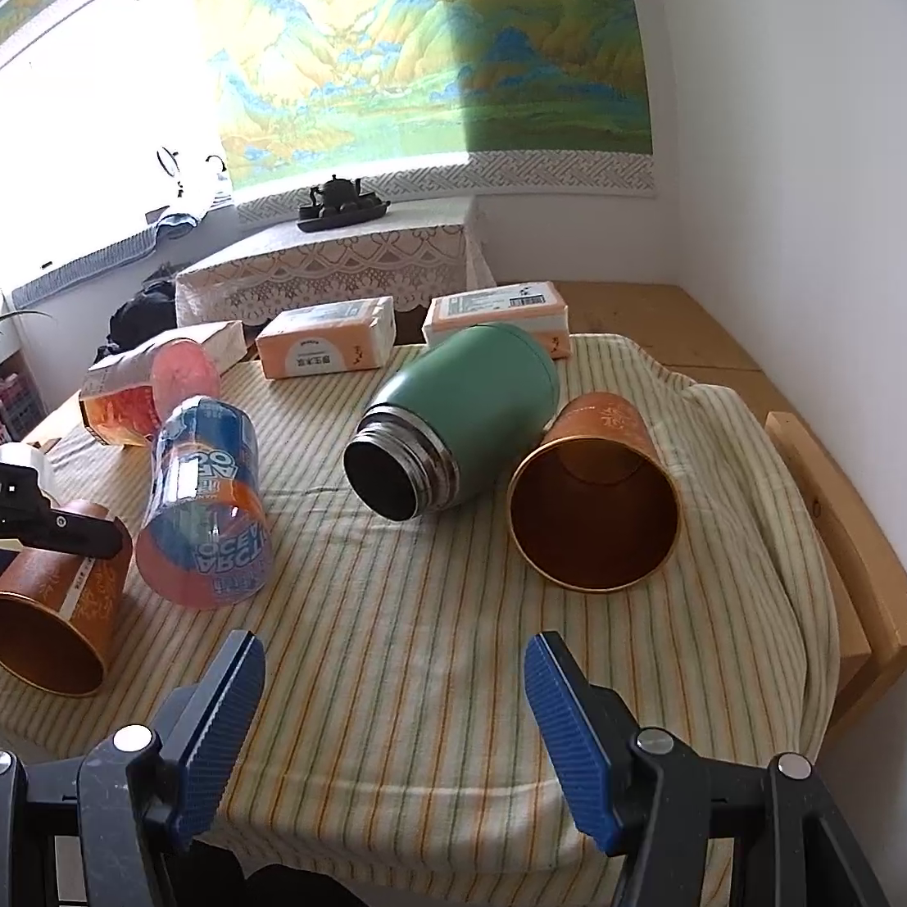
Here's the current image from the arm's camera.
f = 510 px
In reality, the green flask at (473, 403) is 7 centimeters wide.
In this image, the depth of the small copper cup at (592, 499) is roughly 26 centimeters.
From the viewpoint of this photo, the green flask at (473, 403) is 24 centimeters away.
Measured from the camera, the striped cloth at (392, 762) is 17 centimeters away.
